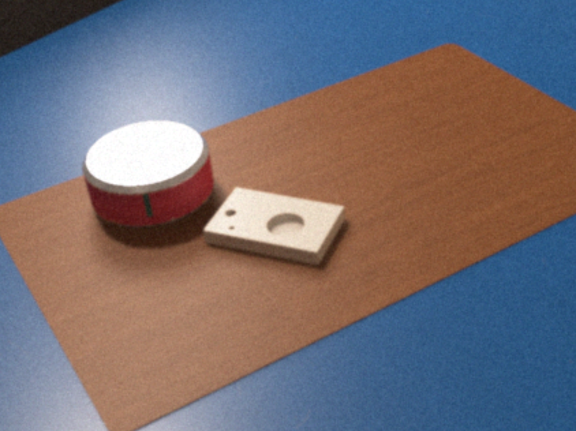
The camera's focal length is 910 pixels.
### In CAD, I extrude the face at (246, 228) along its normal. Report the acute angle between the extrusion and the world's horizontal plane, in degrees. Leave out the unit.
90

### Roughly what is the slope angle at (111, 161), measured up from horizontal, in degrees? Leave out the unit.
0

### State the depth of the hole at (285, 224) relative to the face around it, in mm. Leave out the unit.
6

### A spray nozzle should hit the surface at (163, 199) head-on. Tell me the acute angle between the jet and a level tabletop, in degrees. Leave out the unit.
0

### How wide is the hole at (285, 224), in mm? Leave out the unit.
25

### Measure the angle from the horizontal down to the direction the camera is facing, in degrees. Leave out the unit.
37

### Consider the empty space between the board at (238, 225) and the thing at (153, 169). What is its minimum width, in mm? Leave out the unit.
17

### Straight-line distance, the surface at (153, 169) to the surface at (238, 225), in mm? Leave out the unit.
68

